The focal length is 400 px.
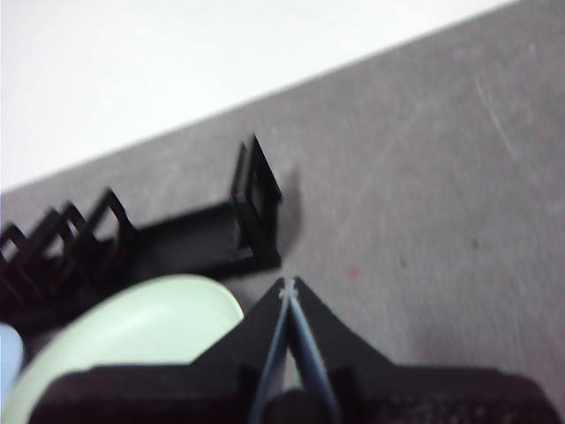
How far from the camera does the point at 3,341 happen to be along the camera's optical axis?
374 mm

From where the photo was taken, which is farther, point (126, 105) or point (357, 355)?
point (126, 105)

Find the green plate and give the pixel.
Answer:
(140, 332)

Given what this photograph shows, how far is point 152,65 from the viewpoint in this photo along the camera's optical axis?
2.450ft

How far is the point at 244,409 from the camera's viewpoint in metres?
0.062

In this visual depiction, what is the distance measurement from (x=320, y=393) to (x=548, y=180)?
0.321 metres

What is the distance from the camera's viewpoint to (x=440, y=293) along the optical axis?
27.2 cm

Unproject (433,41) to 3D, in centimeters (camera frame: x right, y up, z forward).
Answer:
(24.7, 29.0, 68.4)

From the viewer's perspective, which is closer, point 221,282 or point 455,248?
point 455,248

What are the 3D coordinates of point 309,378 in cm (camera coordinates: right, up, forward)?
(0.5, -3.8, 9.1)

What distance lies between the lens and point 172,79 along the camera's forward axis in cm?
76.1

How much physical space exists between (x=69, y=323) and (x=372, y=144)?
376mm

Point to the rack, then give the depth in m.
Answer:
(256, 207), 0.343 m

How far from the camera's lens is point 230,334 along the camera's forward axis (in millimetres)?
90

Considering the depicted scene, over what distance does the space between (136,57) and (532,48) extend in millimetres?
644

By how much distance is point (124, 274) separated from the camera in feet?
1.371

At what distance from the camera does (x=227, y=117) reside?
746mm

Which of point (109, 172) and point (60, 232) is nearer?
point (60, 232)

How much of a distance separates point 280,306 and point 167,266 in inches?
12.67
